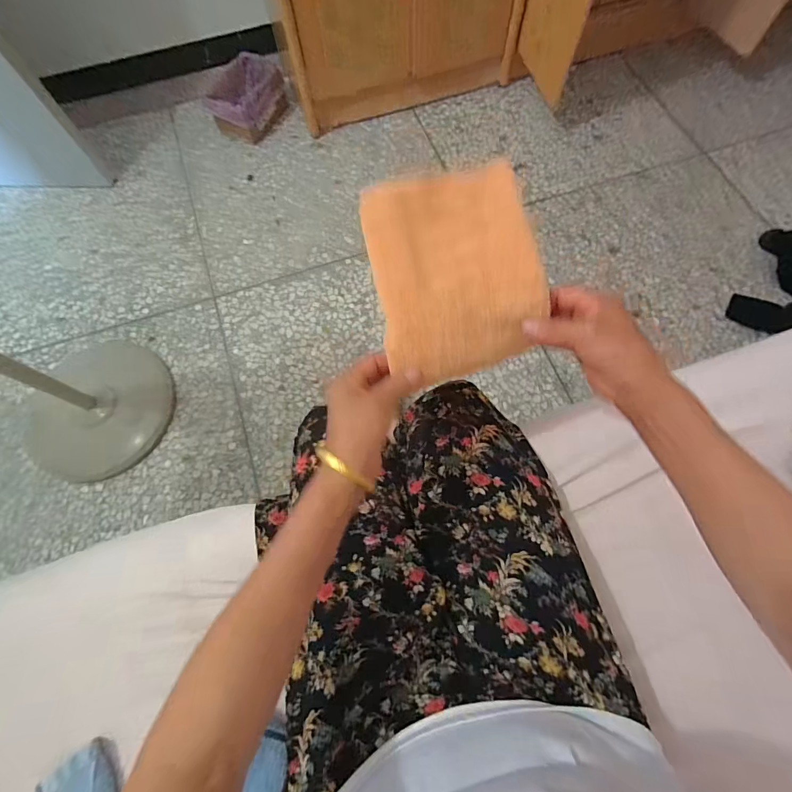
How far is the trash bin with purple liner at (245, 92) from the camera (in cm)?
144.6
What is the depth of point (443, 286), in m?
0.340
